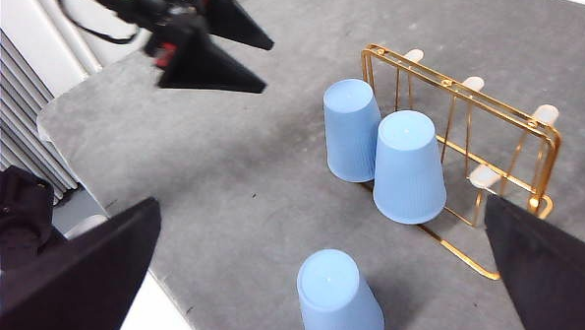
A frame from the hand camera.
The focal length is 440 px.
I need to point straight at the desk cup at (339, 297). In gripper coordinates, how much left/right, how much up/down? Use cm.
right: 1.2 centimetres, then down: 18.3 centimetres
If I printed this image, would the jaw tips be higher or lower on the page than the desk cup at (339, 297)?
higher
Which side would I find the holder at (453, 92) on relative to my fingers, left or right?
right
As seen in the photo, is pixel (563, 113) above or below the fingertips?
above
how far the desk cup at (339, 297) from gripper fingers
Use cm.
23.9 centimetres
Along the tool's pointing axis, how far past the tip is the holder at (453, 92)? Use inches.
12.1 inches
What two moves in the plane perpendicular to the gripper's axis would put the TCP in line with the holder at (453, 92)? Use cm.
right: 12.9 centimetres, then down: 7.6 centimetres
